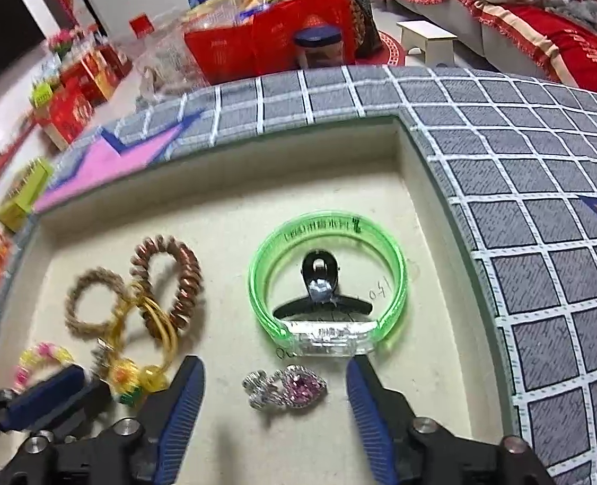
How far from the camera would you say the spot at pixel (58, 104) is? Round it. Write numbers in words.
sixty inches
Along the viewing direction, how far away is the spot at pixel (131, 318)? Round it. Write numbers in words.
seven inches
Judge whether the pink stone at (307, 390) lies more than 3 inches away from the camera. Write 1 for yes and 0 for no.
1
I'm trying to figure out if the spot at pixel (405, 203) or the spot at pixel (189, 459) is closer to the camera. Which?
the spot at pixel (189, 459)
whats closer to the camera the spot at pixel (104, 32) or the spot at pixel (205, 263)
the spot at pixel (205, 263)
